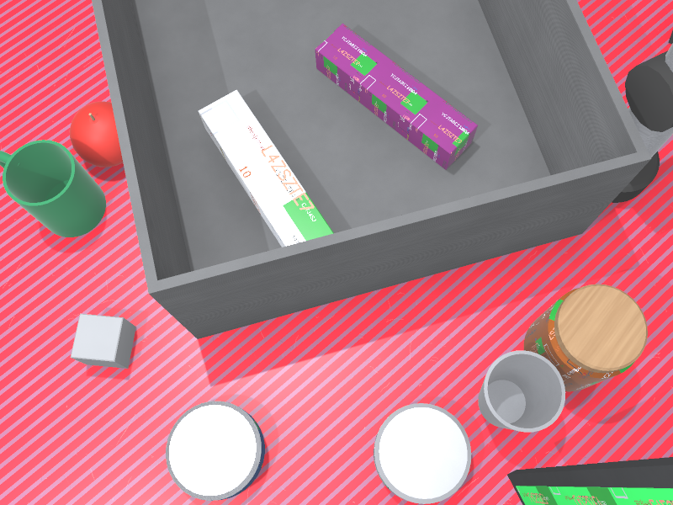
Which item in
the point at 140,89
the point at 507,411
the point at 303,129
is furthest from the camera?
the point at 303,129

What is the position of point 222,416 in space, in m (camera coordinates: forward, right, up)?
(0.612, -0.102, -0.146)

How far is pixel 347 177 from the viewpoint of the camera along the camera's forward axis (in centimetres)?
71.9

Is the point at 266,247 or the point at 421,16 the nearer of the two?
the point at 266,247

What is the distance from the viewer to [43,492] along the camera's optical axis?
0.628 m

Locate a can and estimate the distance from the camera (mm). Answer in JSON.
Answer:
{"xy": [214, 451], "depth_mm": 603}

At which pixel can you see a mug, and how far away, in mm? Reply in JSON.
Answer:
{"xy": [46, 179], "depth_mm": 704}

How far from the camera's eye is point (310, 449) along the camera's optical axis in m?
0.635

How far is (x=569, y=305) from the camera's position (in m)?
0.558

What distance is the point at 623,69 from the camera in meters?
0.757

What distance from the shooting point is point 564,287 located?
26.74 inches

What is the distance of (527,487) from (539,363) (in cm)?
12.9

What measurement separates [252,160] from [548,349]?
33.2cm

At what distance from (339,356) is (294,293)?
90 mm

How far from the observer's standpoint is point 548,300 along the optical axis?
2.216 ft

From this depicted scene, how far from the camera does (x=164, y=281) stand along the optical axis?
51.2cm

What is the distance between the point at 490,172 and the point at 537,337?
0.195m

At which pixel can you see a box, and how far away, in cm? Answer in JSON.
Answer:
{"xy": [262, 172], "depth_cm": 67.9}

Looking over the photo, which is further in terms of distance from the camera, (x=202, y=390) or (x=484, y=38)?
(x=484, y=38)

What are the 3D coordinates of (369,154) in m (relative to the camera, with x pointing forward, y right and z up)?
(0.727, 0.035, 0.104)
